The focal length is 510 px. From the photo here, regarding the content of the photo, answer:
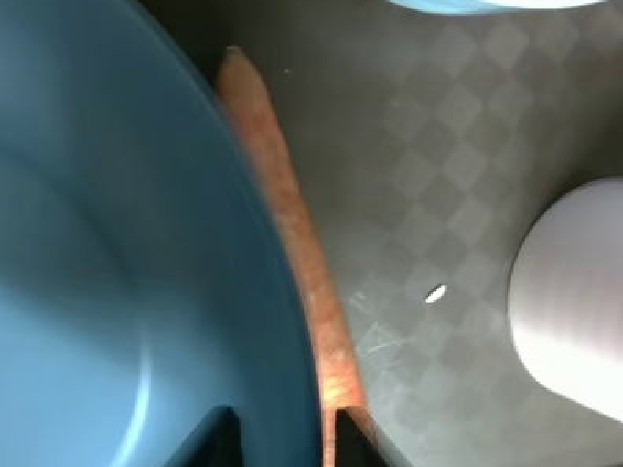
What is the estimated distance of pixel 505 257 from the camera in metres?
0.173

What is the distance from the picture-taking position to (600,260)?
0.152 meters

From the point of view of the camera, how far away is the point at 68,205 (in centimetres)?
13.3

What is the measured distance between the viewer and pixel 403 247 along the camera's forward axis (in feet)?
0.540

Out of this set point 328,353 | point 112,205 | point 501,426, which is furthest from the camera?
point 501,426

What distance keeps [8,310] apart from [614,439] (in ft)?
0.697

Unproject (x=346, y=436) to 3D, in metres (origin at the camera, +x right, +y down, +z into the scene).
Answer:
(0.005, 0.032, 0.079)

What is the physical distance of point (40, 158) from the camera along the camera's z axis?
12.9 centimetres

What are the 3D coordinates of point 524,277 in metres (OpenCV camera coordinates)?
(0.071, 0.015, 0.174)

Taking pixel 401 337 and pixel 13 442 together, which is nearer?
pixel 13 442

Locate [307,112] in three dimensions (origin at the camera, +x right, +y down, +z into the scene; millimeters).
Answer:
(-1, -36, 154)

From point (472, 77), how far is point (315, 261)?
0.075m

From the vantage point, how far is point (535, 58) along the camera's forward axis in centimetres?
16.7

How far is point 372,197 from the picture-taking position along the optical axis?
16.1 centimetres

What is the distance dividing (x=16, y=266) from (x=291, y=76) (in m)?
0.094

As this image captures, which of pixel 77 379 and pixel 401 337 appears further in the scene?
pixel 401 337

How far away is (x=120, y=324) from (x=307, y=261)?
0.057 metres

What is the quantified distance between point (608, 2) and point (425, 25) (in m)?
0.062

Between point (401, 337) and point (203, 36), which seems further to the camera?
point (401, 337)

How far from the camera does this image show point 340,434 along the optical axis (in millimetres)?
83

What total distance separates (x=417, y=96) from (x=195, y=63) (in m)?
0.067

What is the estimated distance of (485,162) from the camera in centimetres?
16.7

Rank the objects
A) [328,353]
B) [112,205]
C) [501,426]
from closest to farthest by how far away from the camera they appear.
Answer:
[112,205] → [328,353] → [501,426]
